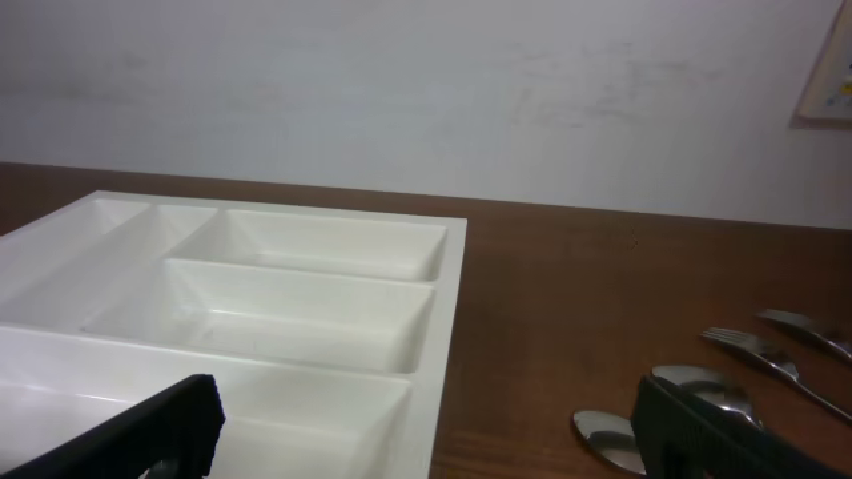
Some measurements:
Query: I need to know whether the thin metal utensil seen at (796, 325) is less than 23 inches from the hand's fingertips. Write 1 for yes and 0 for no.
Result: 1
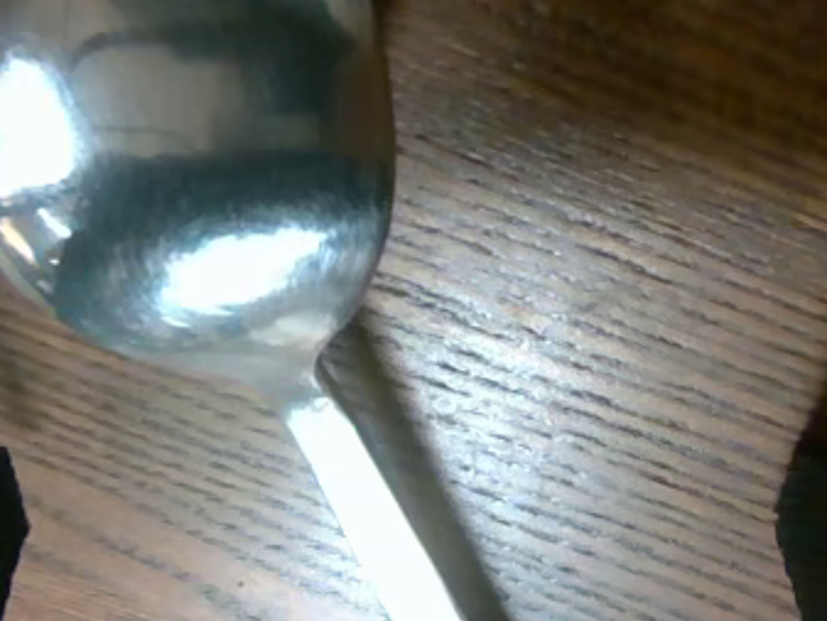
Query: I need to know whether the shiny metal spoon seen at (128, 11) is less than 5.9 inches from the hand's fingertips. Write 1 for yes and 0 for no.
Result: 1
